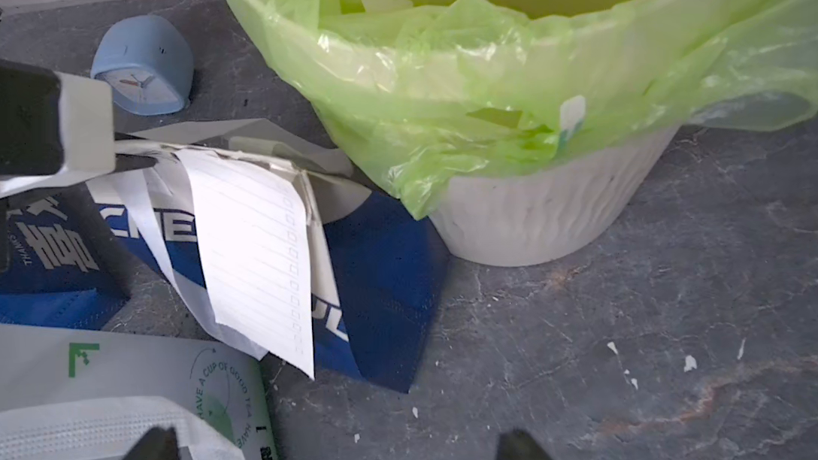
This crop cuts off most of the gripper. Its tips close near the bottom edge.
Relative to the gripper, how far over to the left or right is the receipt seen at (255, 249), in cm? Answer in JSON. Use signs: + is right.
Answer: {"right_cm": -4.6}
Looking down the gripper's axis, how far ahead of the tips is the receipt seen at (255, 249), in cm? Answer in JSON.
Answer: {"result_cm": 14.7}
